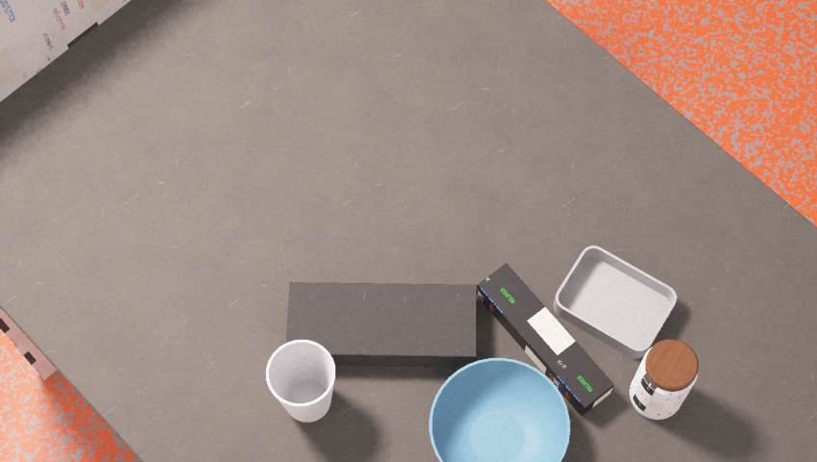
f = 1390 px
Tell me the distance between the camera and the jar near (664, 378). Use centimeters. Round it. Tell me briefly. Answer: Roughly 152 centimetres.
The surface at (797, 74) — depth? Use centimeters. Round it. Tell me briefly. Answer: Close to 274 centimetres.
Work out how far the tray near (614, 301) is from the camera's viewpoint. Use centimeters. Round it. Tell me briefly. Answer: Roughly 169 centimetres from the viewpoint.
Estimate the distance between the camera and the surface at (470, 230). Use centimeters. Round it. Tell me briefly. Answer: Roughly 173 centimetres.
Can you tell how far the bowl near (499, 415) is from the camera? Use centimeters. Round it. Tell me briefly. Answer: Depth: 163 centimetres.
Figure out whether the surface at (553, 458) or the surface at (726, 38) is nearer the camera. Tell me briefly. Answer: Should be the surface at (553, 458).
